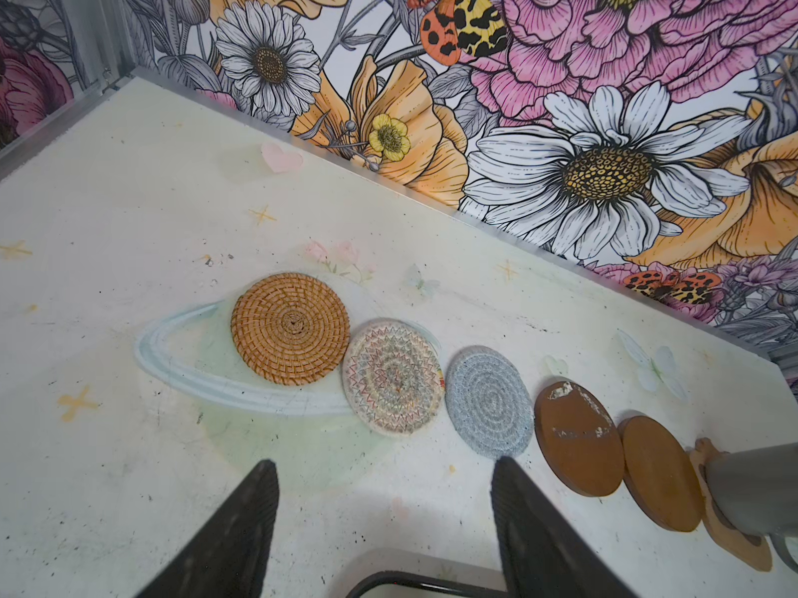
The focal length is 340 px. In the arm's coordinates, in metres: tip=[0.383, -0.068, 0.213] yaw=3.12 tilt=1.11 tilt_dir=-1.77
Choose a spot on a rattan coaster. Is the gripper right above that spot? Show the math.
Rattan coaster: at (291, 320)
Going straight down, the gripper lands at: (289, 521)
Gap right in the image ≈ -0.023 m
Gap up in the image ≈ 0.150 m
Image right, in the arm's axes = (cos(yaw), sin(yaw)) = (cos(3.12), sin(3.12)) = (-1.000, 0.022)
Image up, in the arm's axes = (-sin(yaw), cos(yaw)) = (-0.022, -1.000)
Move = gap right · image right + gap up · image up = -0.023 · (-1.000, 0.022) + 0.150 · (-0.022, -1.000) = (0.020, -0.151) m
New position = tip + move = (0.383, -0.068) + (0.020, -0.151) = (0.403, -0.219) m
Distance to move = √(0.020² + (-0.151)²) = 0.152 m
Lined up (within 0.02 m)? 0.152 ≥ 0.02, so no
